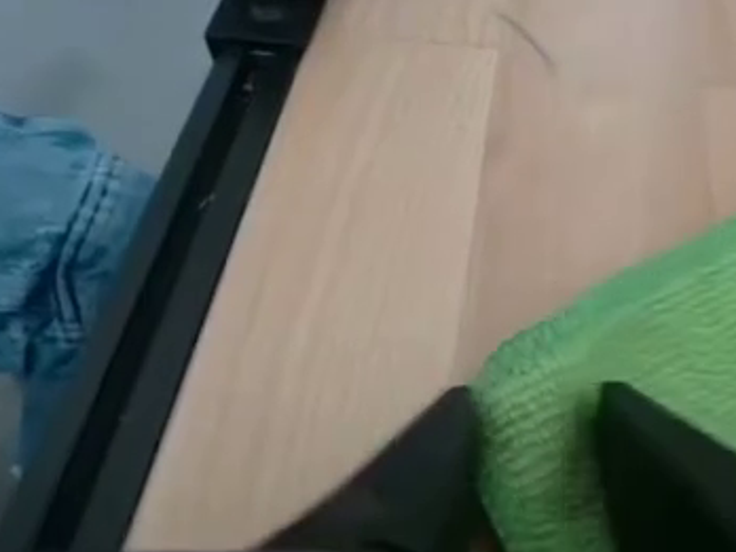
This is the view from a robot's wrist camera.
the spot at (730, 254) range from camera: 103 millimetres
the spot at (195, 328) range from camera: 107 millimetres
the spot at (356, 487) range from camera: 71 millimetres
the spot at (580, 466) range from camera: 90 millimetres
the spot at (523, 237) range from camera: 109 millimetres
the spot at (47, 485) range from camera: 95 millimetres
